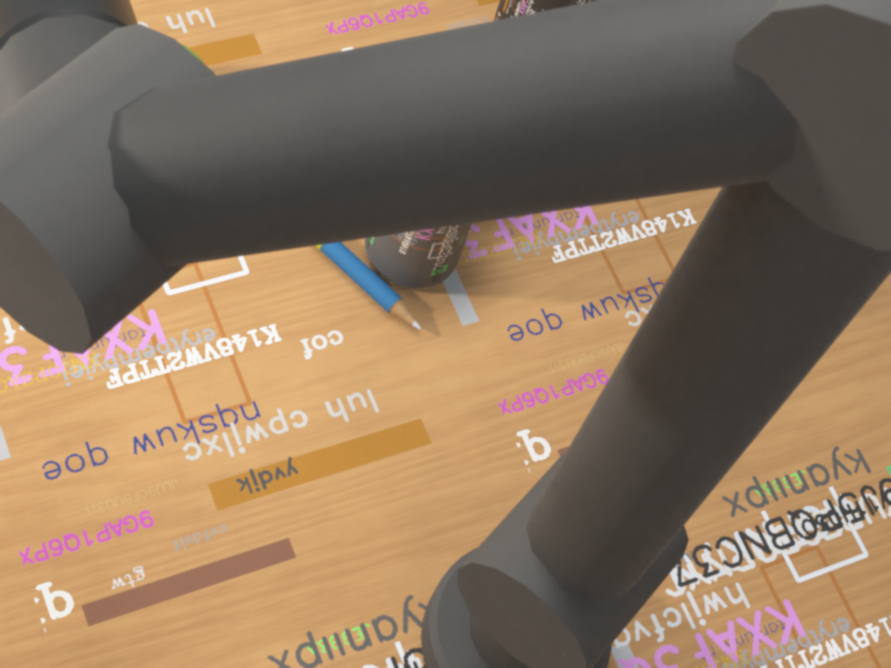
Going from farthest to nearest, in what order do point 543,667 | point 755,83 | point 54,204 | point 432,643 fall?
point 432,643, point 543,667, point 54,204, point 755,83

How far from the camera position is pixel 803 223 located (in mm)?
538

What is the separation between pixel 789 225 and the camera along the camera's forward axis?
21.36 inches

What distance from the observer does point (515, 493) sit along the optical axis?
1.064 metres

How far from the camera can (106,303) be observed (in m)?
0.587

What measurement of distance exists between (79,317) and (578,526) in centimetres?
29.2

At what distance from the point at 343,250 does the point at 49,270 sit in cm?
53.8

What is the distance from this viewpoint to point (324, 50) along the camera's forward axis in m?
1.196

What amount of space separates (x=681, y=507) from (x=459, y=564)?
0.284 meters

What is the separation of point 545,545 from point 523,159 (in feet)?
1.124

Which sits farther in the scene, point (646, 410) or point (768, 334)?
point (646, 410)

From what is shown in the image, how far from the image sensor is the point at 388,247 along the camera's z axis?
42.60 inches

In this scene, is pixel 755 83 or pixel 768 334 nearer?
pixel 755 83

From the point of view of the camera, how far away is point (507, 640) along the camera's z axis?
89.0 centimetres

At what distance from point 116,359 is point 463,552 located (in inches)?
9.97

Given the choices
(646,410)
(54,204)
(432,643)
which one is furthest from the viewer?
(432,643)

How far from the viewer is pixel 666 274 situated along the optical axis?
1165 millimetres

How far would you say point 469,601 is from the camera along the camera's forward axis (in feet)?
2.920

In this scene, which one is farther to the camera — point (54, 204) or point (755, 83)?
point (54, 204)

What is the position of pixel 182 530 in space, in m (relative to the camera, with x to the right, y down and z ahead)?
(-0.161, 0.120, 1.009)

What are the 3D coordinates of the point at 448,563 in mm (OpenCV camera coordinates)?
(2, 144, 1033)

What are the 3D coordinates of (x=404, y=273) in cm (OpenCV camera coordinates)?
(-2.8, -4.0, 109.8)

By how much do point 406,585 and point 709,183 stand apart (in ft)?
1.808
